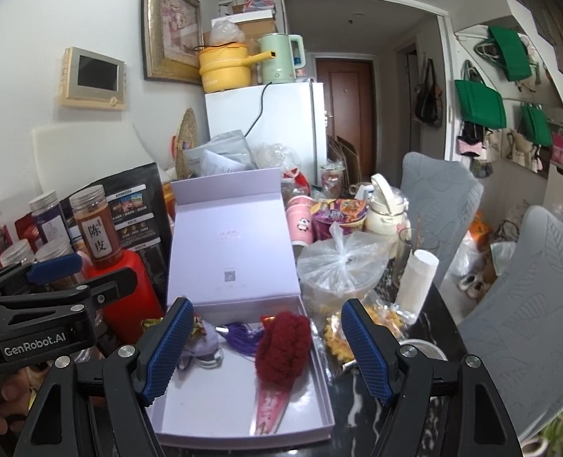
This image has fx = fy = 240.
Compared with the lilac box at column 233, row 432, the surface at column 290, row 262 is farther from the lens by nineteen centimetres.
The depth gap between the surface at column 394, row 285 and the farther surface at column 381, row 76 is two hundred forty-three centimetres.
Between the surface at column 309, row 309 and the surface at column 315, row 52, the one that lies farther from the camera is the surface at column 315, row 52.
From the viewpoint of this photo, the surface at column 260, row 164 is seventy-four centimetres away.
